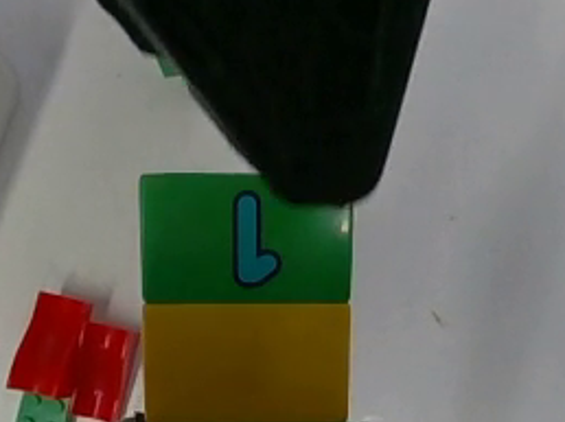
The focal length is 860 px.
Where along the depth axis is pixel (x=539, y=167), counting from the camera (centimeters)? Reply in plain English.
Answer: 29.6cm from the camera.
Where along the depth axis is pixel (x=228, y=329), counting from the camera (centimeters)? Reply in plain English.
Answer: 12.9cm from the camera.
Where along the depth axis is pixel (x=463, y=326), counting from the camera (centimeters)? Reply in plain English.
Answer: 28.7cm from the camera.
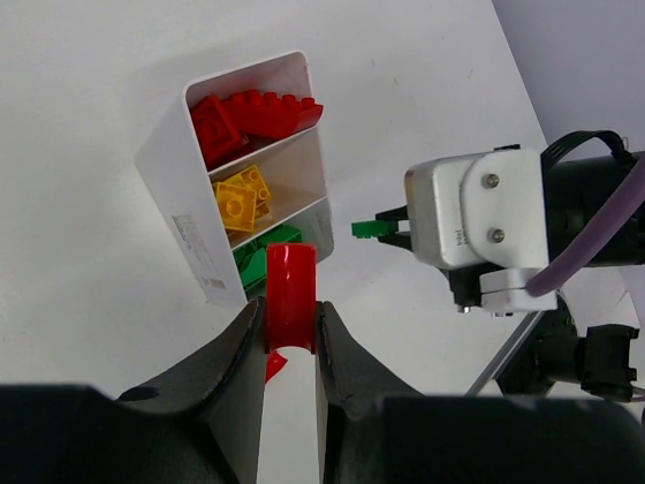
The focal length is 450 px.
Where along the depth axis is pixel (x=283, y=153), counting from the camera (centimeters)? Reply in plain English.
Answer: 36.4cm from the camera.
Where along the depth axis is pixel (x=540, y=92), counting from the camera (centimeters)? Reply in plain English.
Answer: 73.1cm from the camera.
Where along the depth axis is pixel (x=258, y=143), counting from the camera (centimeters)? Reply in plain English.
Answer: 32.0cm from the camera.
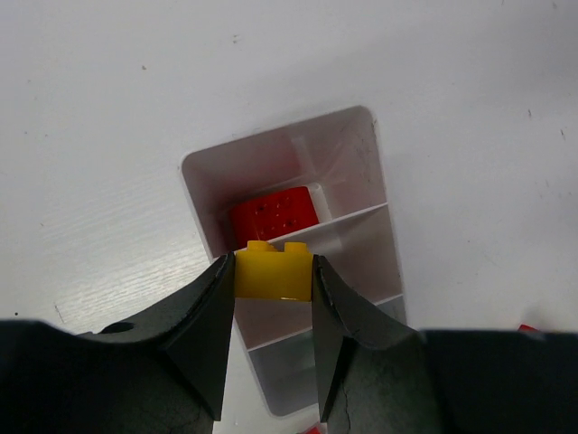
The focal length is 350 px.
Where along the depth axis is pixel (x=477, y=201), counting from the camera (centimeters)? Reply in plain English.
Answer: 30.7cm from the camera.
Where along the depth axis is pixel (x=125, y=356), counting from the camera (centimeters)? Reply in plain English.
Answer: 4.6cm from the camera.
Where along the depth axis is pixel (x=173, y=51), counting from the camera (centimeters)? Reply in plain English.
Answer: 30.3cm from the camera.
